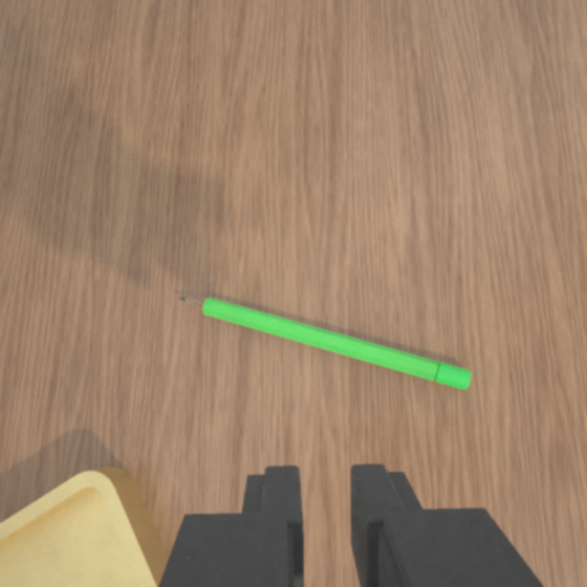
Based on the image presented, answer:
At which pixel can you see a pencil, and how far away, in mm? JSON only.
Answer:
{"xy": [333, 342], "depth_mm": 225}

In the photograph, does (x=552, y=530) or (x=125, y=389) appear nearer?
(x=552, y=530)

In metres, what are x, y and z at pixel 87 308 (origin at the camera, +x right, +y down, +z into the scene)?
(-0.111, 0.008, 0.262)

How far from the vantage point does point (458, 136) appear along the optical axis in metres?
0.249

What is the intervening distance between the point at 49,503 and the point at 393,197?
0.715ft

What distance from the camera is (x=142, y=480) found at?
0.765 ft

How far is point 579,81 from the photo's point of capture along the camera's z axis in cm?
24.5

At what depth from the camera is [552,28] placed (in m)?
0.255

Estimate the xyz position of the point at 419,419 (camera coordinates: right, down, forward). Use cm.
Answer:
(5.7, 5.7, 21.8)

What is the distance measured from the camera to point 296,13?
28.7 centimetres

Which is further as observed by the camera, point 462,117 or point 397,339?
point 462,117

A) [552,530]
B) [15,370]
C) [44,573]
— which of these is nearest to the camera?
[552,530]

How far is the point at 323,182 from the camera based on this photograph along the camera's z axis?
256mm

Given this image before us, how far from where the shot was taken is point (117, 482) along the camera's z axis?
220 millimetres

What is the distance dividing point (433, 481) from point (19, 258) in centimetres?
25.0

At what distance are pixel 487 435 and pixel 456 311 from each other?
0.056 m

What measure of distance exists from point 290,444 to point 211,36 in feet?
0.794

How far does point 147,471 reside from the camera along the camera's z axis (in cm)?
23.4
